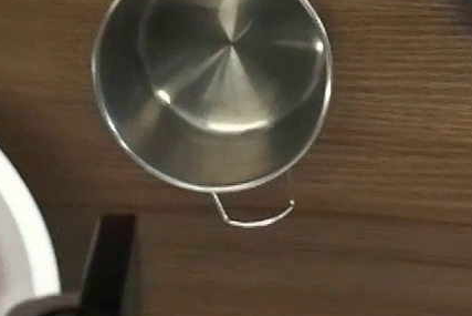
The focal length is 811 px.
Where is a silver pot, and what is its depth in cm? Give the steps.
Pixel: (212, 71)
Edge pixels: (98, 29), (329, 98)
Span in pixels = sqrt((329 - 98)^2 + (98 - 29)^2) = 241 px
Real span ≈ 11.0 cm
Distance from the camera = focal length * real span / span in pixels = 811 * 11.0 / 241 = 37.0 cm
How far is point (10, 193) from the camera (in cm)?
37.2
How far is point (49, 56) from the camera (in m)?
0.40
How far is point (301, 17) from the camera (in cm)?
36.7
